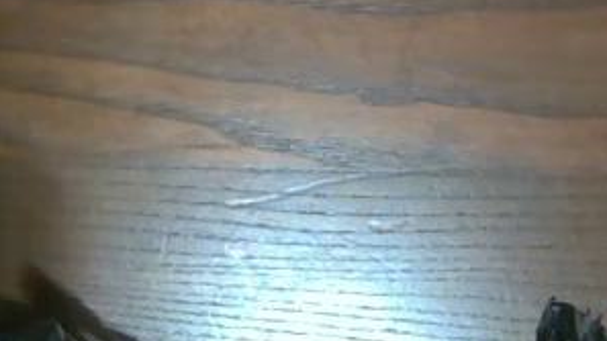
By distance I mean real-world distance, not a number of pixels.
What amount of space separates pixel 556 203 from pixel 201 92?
0.366 feet

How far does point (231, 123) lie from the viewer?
0.685 ft

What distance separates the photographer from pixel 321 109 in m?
0.201

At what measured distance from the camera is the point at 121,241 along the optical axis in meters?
0.229

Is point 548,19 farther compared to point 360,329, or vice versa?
point 360,329

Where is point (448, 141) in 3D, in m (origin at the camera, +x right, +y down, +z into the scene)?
(0.042, -0.009, 0.196)

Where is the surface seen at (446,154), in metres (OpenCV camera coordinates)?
(0.042, -0.005, 0.197)

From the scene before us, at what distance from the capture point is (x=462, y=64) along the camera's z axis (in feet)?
0.620

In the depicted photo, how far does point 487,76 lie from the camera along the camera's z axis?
0.618 ft

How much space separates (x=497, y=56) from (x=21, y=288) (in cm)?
18.5

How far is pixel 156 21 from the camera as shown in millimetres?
206

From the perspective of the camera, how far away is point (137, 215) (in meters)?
0.225

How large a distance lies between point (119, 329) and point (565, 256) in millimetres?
152

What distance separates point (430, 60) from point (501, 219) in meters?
0.052

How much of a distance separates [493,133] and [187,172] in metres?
0.096

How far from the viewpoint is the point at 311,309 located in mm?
219

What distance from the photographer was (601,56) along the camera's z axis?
181mm

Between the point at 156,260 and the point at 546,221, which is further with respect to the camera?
the point at 156,260

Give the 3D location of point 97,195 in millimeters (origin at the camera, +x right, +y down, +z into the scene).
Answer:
(-71, 8, 226)

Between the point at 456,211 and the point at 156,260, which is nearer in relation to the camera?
the point at 456,211

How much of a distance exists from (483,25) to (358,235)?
2.89 inches
